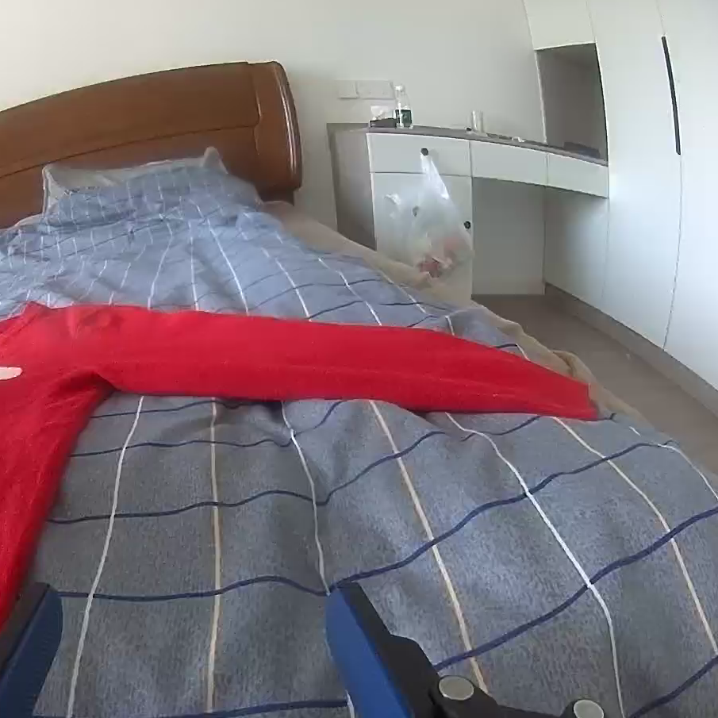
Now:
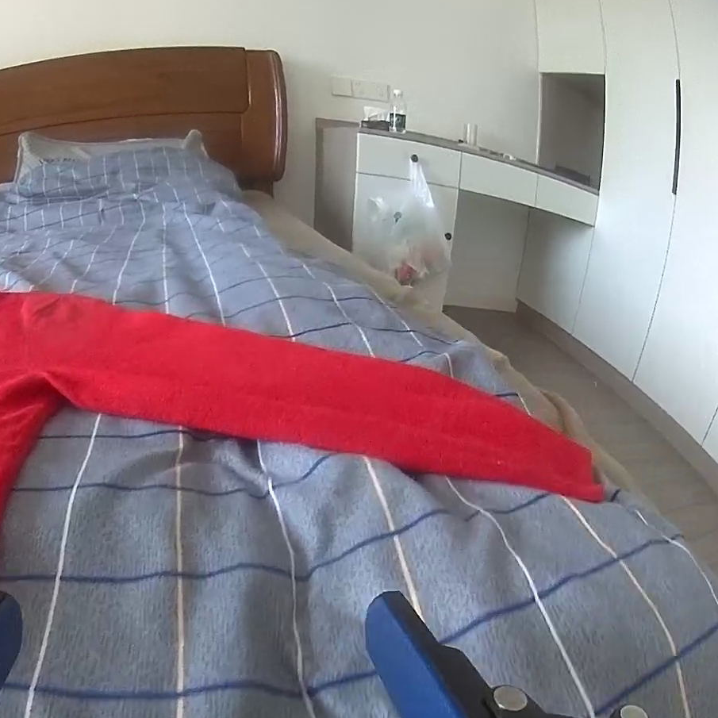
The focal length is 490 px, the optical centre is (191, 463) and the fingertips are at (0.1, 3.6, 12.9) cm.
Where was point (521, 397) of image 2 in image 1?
[522, 348]
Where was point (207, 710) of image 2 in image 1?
[240, 601]
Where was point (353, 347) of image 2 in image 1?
[363, 320]
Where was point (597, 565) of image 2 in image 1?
[586, 464]
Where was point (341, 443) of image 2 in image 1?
[352, 394]
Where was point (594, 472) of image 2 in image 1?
[591, 401]
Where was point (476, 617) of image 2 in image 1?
[472, 510]
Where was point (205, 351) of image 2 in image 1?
[233, 336]
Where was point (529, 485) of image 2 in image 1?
[523, 411]
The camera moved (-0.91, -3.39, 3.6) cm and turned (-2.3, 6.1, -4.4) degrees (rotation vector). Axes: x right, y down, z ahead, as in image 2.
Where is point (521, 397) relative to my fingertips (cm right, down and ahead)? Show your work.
In image 1: (522, 348)
Lens distortion: too large to triangulate
Estimated depth ≈ 26.3 cm
Right of the camera ≈ 21.4 cm
Down from the camera ≈ -4.3 cm
From the fingertips = (right, down, depth) - fingertips = (21.4, -4.3, 26.3) - (0.1, 3.6, 12.9) = (21.3, -7.9, 13.4) cm
Between the fingers? no
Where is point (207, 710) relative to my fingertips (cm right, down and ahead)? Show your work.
In image 1: (240, 601)
Lens distortion: too large to triangulate
Estimated depth ≈ 13.9 cm
Right of the camera ≈ 0.5 cm
Down from the camera ≈ 7.7 cm
From the fingertips = (right, down, depth) - fingertips = (0.5, 7.7, 13.9) - (0.1, 3.6, 12.9) = (0.4, 4.1, 1.0) cm
Between the fingers? no
